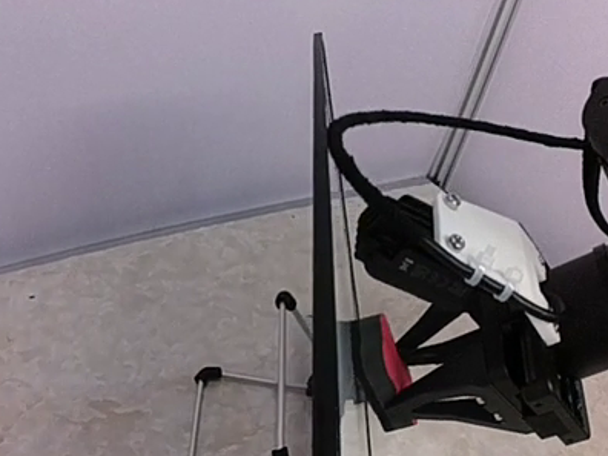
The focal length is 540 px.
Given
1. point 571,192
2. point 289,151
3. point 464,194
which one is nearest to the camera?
point 289,151

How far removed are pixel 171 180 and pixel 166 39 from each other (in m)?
0.18

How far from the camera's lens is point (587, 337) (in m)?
0.21

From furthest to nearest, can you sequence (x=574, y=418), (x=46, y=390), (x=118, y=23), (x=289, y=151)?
(x=289, y=151) → (x=118, y=23) → (x=46, y=390) → (x=574, y=418)

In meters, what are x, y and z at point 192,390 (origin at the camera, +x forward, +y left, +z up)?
(0.455, 0.099, -0.141)

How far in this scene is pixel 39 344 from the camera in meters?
0.45

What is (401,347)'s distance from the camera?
0.996 feet

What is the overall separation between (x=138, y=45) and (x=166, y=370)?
32.0 centimetres

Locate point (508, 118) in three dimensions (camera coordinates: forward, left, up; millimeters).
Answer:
(871, -347, 191)

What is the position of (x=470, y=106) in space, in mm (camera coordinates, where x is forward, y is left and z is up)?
(908, -289, 216)

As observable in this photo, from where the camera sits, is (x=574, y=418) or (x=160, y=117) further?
(x=160, y=117)

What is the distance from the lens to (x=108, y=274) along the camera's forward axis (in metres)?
0.55

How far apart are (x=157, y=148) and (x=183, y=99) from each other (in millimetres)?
63

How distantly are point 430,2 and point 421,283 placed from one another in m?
0.64

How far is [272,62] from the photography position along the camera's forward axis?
2.067 ft

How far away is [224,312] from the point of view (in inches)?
21.53

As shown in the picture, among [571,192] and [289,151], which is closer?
[289,151]

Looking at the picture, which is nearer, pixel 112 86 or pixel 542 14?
pixel 112 86

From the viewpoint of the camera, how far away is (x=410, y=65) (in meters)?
0.78

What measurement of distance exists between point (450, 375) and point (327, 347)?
0.433 feet

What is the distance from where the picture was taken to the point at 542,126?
82.2 centimetres

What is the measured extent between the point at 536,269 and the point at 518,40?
73.4 cm

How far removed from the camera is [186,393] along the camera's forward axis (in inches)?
17.72
